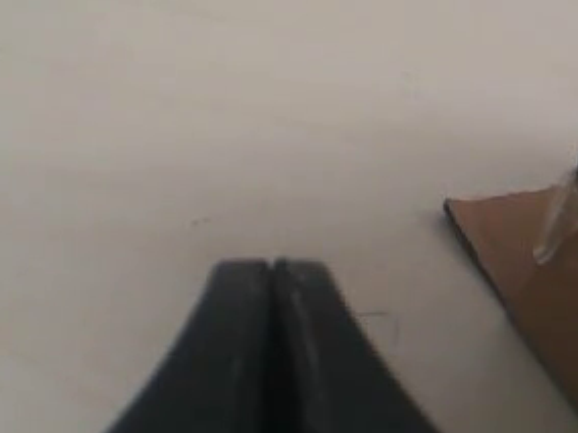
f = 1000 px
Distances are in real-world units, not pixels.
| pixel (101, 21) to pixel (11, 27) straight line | 42mm |
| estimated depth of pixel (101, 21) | 475mm |
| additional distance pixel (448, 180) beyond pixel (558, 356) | 77mm |
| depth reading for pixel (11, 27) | 458mm |
